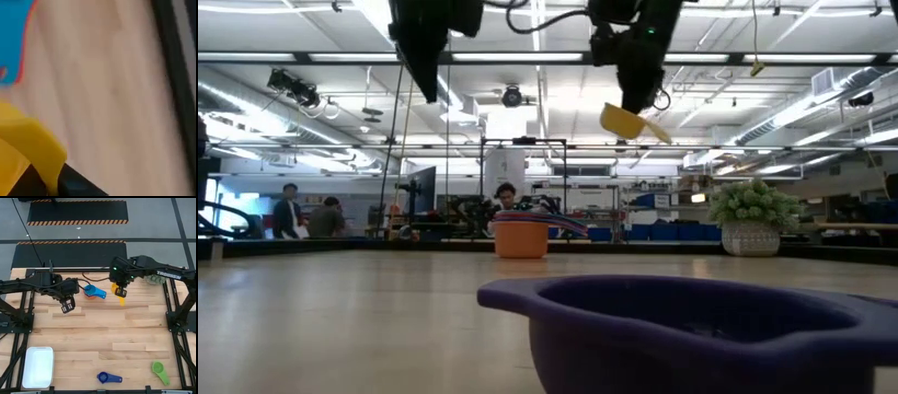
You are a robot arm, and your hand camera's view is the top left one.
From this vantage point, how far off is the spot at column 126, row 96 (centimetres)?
34.5 centimetres

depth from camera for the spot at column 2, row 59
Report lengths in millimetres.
239 millimetres

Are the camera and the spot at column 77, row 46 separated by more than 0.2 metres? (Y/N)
Y

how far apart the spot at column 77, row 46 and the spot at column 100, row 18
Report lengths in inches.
1.7 inches

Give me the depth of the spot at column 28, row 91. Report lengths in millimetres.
300 millimetres

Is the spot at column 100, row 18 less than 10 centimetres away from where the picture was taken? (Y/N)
N

